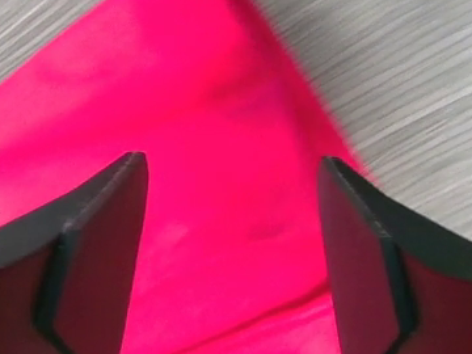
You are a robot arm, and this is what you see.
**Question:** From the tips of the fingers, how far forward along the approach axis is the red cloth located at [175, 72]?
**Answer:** 6.3 cm

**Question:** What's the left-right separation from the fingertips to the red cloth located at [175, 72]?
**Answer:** left by 2.4 cm

